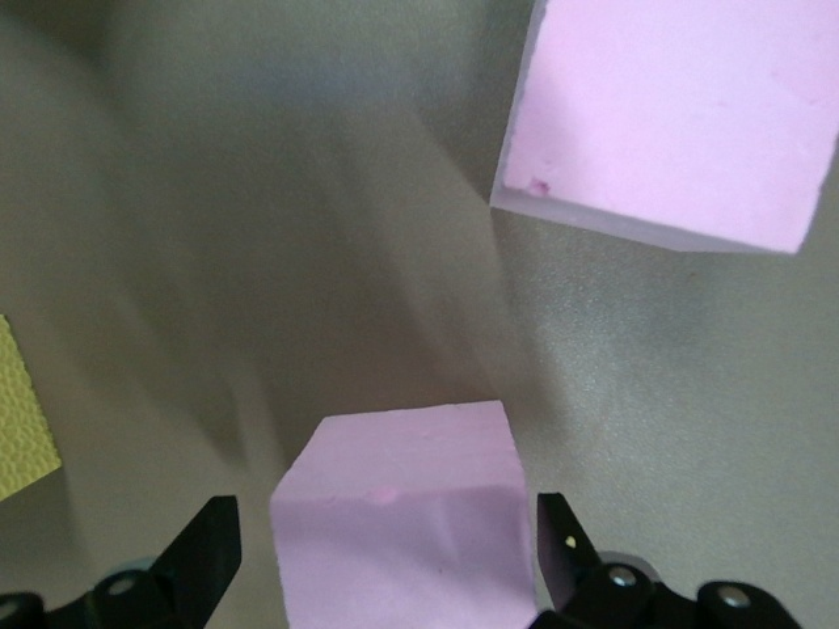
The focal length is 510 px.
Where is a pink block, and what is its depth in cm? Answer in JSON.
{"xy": [400, 510], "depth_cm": 11.4}
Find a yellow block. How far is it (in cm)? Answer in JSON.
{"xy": [28, 448], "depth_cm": 17.5}
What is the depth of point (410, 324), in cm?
16.9
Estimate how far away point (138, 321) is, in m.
0.175
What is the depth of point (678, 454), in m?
0.170
